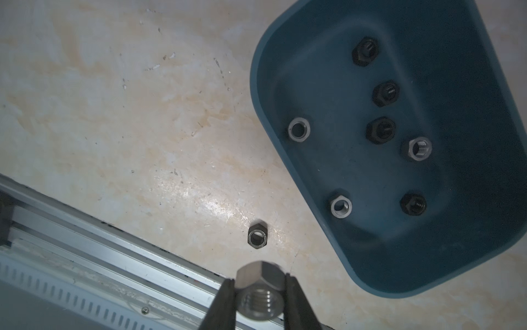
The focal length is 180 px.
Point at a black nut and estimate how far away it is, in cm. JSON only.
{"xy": [385, 95], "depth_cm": 19.4}
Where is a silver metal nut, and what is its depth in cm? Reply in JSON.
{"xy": [299, 129], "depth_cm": 20.7}
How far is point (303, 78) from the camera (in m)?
0.20
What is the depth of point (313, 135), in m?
0.21
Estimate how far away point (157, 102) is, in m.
0.21
